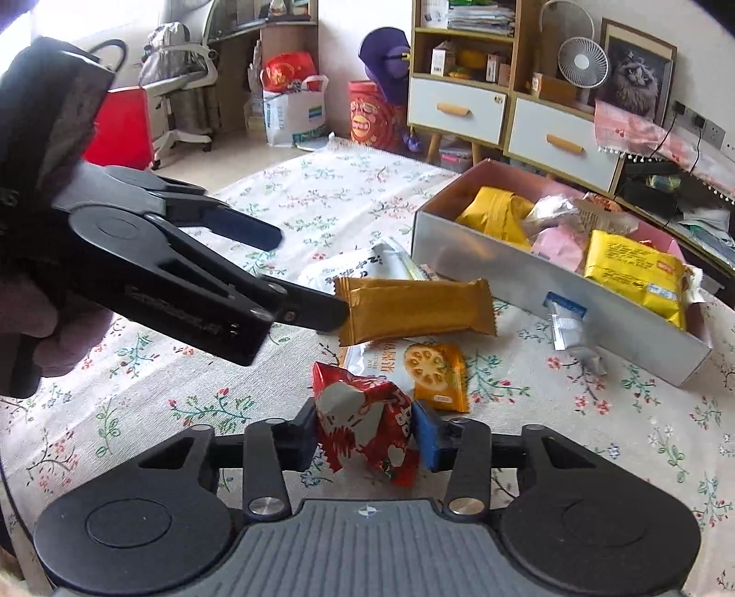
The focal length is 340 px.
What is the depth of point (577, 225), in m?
0.259
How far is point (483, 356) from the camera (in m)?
0.205
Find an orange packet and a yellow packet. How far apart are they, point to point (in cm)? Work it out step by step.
Orange packet: at (386, 309), depth ≈ 19.4 cm
Yellow packet: at (649, 276), depth ≈ 17.4 cm
Offset in the image plane ≈ 18.4 cm
Depth offset = 19.4 − 17.4 = 2.0 cm
Total distance = √(offset in the image plane² + depth offset²) = √(18.4² + 2.0²) = 18.5 cm
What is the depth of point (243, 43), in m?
1.378
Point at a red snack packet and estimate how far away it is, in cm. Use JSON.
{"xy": [363, 415], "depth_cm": 12.3}
